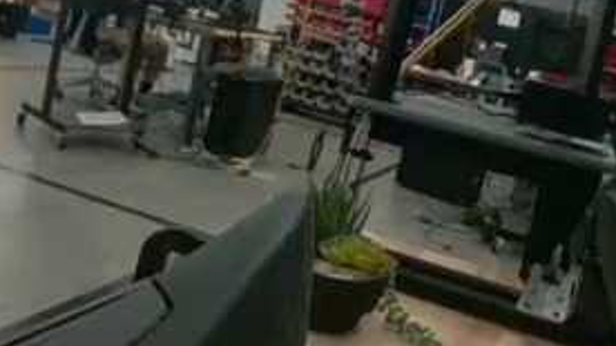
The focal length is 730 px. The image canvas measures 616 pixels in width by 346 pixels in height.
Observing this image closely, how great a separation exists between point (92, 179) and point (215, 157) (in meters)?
0.858

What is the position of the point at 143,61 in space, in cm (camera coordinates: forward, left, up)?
(413.2, 90.3, 63.2)

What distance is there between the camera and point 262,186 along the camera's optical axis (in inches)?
132.48

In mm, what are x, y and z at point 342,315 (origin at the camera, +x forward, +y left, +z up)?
(607, -30, -115)

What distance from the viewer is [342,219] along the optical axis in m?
0.715

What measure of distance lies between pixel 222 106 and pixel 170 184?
26.63 inches

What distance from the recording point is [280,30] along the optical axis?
14.813 feet

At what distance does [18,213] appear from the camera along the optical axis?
2.576m

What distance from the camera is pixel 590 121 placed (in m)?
1.141

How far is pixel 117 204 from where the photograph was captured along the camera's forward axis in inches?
111.70

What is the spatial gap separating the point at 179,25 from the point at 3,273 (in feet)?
7.245

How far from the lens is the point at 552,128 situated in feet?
3.918

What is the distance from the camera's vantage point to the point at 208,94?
12.876 feet

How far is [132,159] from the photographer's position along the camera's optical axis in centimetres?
338.2

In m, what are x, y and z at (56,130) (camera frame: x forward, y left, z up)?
(3.567, 1.170, 0.211)
